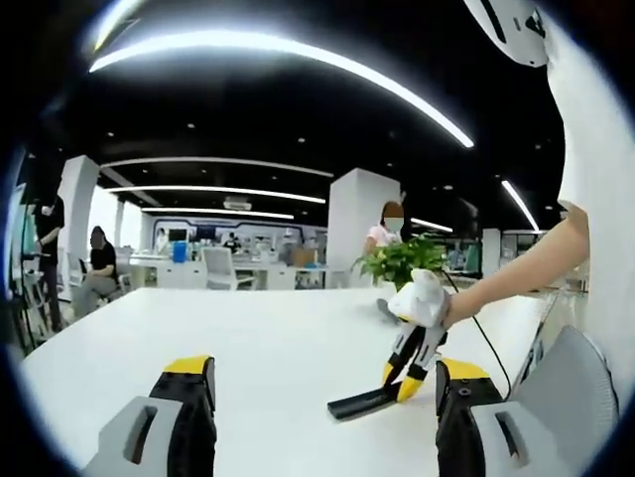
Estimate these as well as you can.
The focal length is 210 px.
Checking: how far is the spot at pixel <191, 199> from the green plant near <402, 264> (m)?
5.34 m.
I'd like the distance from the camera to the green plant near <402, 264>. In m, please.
0.74 m.
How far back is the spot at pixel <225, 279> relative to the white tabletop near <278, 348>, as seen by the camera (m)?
1.44 m.
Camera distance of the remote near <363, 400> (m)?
0.26 m.
